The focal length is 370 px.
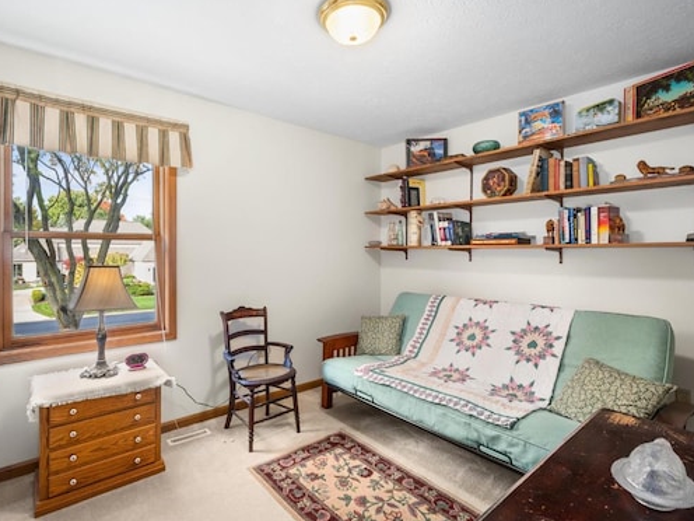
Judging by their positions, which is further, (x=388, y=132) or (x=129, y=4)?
(x=388, y=132)

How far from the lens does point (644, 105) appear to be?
248 centimetres

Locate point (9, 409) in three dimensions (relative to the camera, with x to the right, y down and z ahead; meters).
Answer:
(-1.97, 0.87, 2.01)

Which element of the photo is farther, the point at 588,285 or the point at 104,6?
the point at 588,285

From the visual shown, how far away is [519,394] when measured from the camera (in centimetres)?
249

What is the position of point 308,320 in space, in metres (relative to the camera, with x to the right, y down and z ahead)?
(-0.39, 0.57, 3.55)

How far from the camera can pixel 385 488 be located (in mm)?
2104

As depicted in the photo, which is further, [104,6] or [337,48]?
[337,48]

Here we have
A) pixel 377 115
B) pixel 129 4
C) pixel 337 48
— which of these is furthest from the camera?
pixel 377 115

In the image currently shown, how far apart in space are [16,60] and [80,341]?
1.72 meters

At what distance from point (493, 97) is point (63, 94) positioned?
2.95m

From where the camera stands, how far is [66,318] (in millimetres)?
2333

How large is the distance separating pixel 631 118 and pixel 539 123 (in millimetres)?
574

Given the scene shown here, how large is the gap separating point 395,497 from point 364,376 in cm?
84

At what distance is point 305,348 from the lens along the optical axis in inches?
140

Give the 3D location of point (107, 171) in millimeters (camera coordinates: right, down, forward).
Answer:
(-1684, -621, 2473)

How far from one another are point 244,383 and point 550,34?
2.73 m

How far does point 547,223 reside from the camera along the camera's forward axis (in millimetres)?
2877

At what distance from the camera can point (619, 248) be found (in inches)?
107

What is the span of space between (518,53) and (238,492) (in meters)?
2.97

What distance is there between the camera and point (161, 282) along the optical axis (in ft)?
8.69

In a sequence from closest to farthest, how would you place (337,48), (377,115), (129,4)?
(129,4)
(337,48)
(377,115)

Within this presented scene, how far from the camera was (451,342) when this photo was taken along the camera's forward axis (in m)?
3.05
